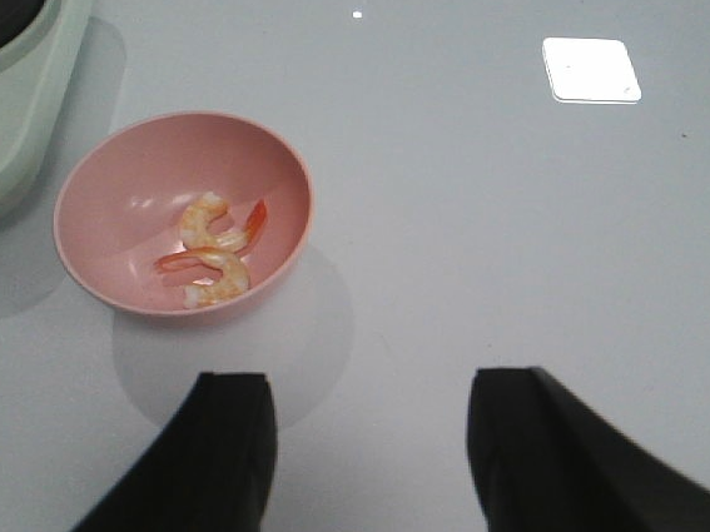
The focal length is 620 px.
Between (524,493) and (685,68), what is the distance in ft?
1.67

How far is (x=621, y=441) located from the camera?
0.269 ft

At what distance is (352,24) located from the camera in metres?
0.50

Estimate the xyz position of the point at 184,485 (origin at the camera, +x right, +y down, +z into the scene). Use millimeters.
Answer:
(-22, 28, 80)

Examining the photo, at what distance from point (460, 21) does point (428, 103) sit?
0.10 m

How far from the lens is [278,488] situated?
0.31 meters

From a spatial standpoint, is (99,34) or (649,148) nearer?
(649,148)

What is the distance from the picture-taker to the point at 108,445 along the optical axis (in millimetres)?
321

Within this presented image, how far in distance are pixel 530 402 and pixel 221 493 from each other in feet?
0.16

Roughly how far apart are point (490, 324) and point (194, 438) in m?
0.29

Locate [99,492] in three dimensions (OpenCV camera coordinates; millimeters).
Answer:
(-125, 111, 309)

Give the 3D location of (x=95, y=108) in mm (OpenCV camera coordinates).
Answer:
(-183, -112, 437)

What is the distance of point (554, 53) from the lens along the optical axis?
49.1 cm

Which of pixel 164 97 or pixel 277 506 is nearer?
pixel 277 506

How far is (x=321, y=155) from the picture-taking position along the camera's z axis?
425mm

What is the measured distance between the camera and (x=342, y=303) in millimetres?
368

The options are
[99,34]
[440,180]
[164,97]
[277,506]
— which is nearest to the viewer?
[277,506]

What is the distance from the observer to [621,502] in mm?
71

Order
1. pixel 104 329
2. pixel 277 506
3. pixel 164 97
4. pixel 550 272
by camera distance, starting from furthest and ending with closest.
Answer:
1. pixel 164 97
2. pixel 550 272
3. pixel 104 329
4. pixel 277 506

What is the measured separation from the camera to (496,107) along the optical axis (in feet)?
1.50

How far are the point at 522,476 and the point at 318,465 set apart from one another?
0.25 metres

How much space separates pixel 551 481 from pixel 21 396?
1.062 ft

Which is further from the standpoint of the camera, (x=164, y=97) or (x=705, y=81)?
(x=705, y=81)
